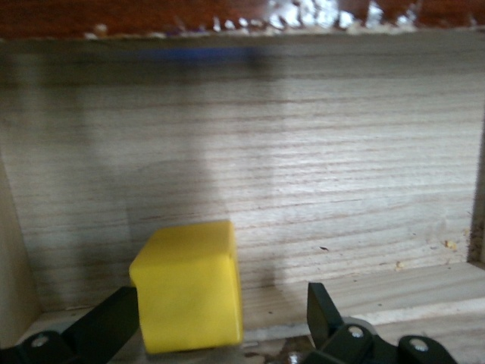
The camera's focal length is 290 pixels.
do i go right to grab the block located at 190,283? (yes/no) no
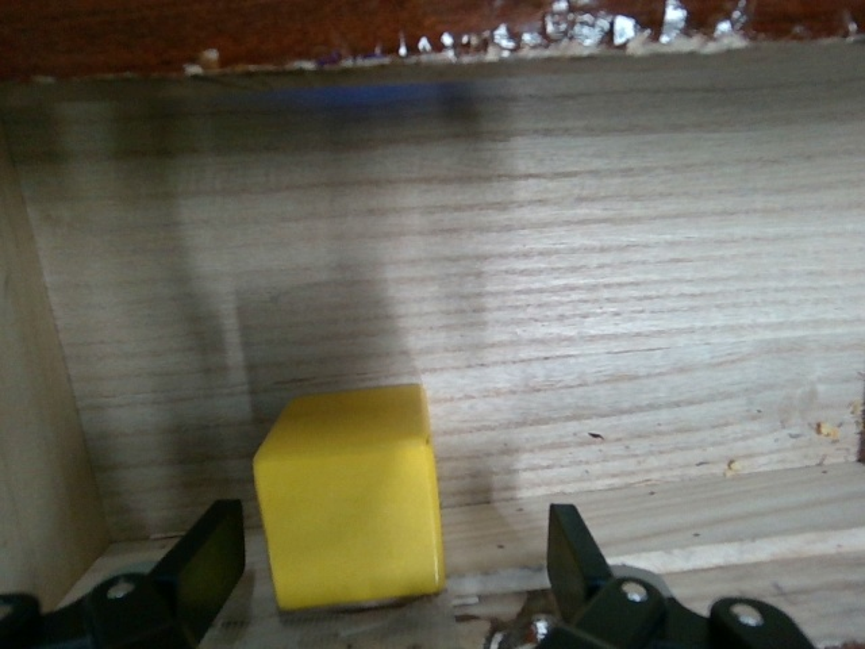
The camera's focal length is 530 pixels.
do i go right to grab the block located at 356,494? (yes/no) no
